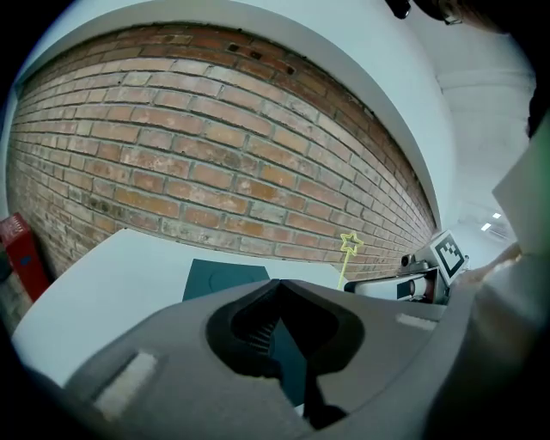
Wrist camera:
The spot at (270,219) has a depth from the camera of 400mm.
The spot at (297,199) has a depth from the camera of 408mm.
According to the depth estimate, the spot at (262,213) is 387mm from the camera.
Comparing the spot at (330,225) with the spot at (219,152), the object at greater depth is the spot at (330,225).
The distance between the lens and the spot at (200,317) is 47mm.
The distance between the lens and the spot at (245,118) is 290mm.
